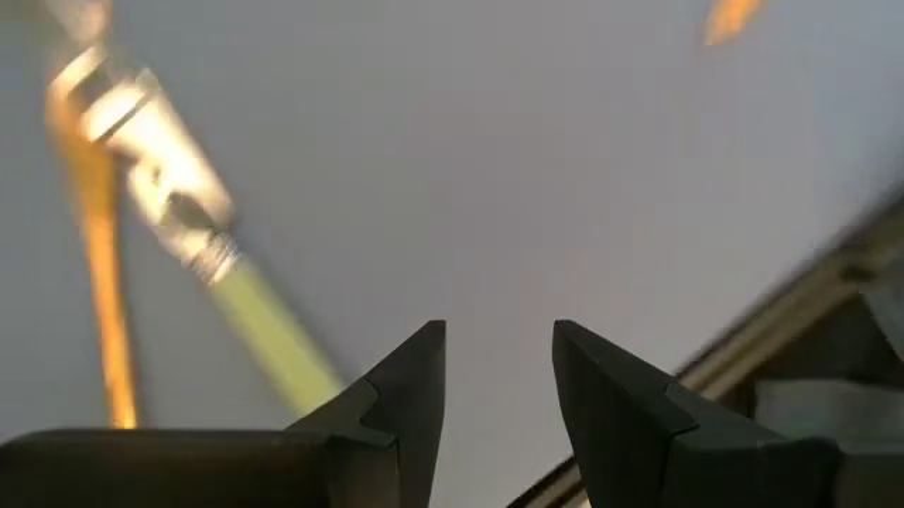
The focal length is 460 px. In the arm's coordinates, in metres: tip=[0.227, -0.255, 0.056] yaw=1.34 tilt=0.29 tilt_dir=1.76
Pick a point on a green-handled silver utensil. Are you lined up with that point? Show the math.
Green-handled silver utensil: at (211, 254)
Spot straight below the gripper: (441, 274)
Error right in the image ≈ -0.076 m
Error up in the image ≈ 0.011 m
Image right, in the arm's axes = (cos(yaw), sin(yaw)) = (cos(1.34), sin(1.34)) = (0.229, 0.973)
Image up, in the arm's axes = (-sin(yaw), cos(yaw)) = (-0.973, 0.229)
Move = error right × image right + error up × image up = -0.076 × (0.229, 0.973) + 0.011 × (-0.973, 0.229) = (-0.028, -0.071) m
Goal = tip + move = (0.227, -0.255) + (-0.028, -0.071) = (0.199, -0.326) m
Length of the move = √((-0.028)² + (-0.071)²) = 0.076 m
Lined up (within 0.02 m)? 0.076 ≥ 0.02, so no
